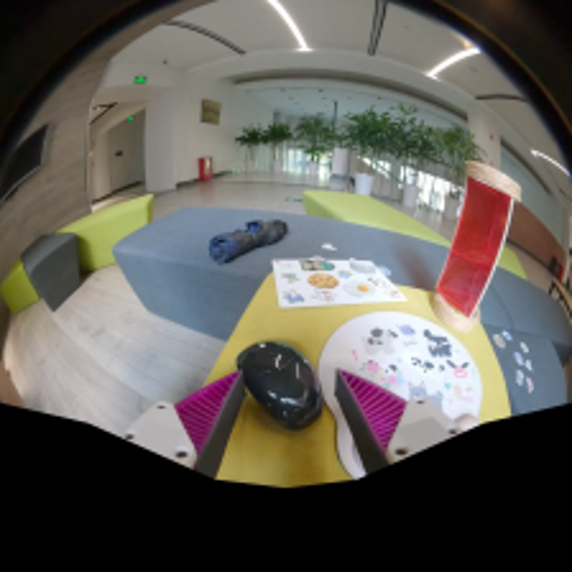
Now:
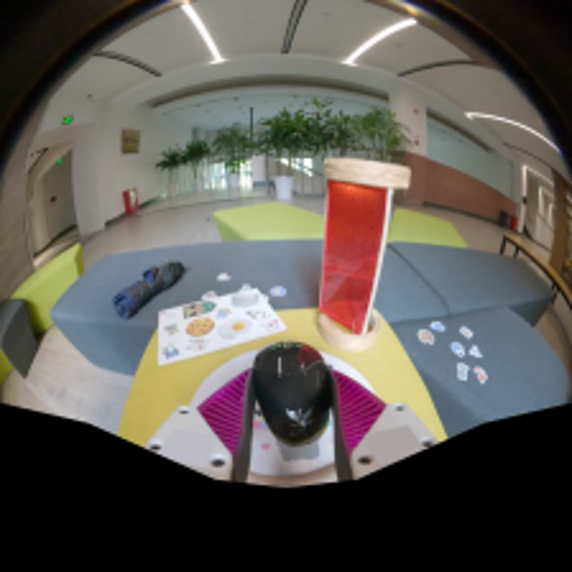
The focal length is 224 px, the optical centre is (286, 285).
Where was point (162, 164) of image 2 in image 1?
[241, 139]
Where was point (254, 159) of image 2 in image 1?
[335, 152]
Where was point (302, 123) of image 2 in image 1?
[388, 126]
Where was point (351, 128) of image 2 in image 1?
[433, 141]
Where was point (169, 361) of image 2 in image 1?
[294, 305]
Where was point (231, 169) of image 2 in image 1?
[310, 157]
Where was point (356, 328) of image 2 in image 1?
[467, 310]
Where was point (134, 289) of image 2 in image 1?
[237, 235]
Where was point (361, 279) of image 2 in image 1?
[481, 268]
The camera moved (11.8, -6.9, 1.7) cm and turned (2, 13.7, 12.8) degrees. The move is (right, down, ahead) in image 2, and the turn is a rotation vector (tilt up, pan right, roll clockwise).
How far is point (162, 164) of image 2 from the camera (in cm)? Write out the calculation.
Same point in image 1: (241, 139)
Lens distortion: too large to triangulate
Estimated depth ~ 490.6 cm
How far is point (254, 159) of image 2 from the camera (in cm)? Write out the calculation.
Same point in image 1: (335, 152)
Lens distortion: too large to triangulate
Estimated depth ~ 502.8 cm
